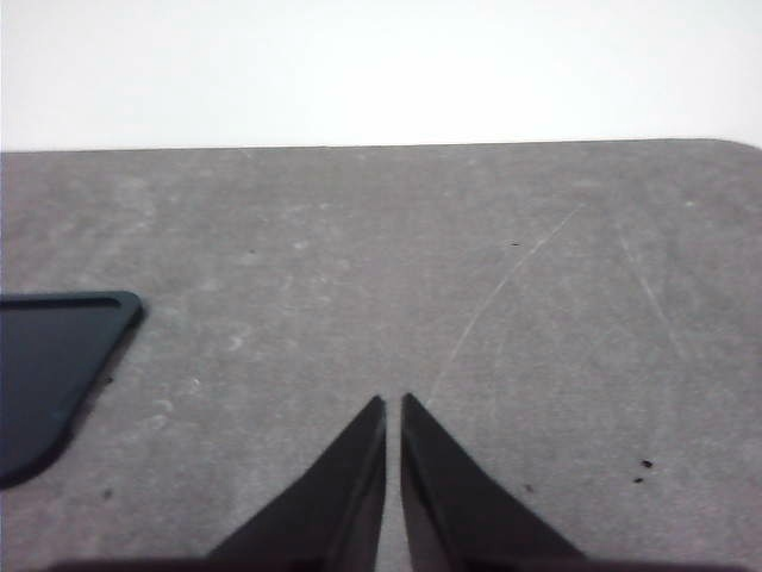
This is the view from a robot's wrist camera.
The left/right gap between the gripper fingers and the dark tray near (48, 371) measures 20.2 centimeters left.
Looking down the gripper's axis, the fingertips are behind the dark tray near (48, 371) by 17.4 centimeters.
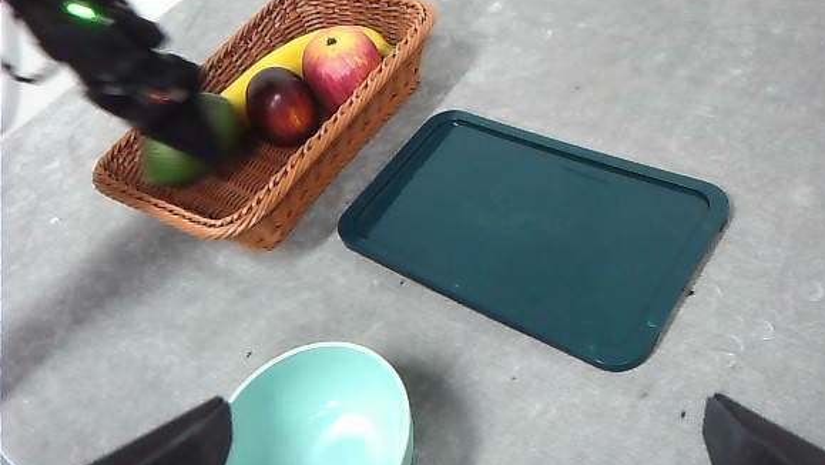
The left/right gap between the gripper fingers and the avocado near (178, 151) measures 22.0 centimeters left.
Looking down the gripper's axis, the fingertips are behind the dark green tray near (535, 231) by 34.6 centimeters.
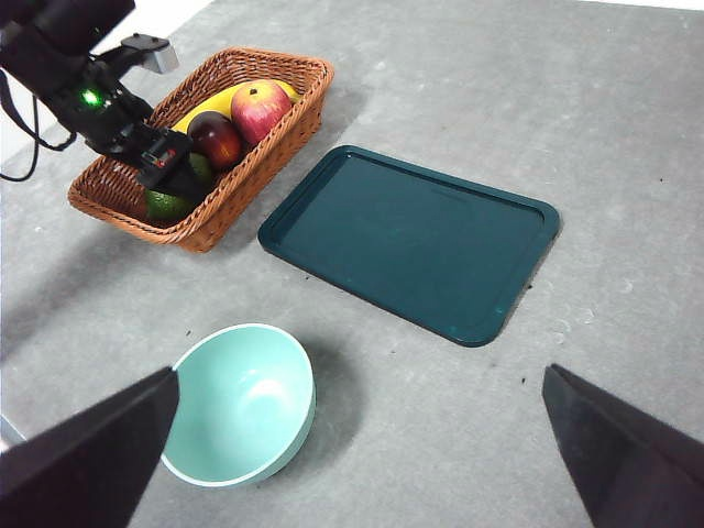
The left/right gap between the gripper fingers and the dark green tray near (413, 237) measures 5.0 centimeters right.
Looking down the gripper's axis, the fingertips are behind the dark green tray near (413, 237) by 34.8 centimeters.
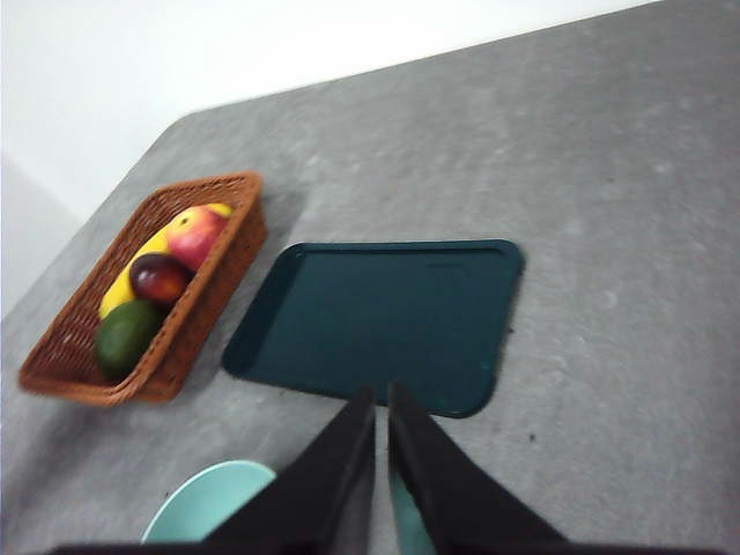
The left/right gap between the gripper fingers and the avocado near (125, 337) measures 23.9 centimeters left.
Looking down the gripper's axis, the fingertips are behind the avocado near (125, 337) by 33.6 centimeters.
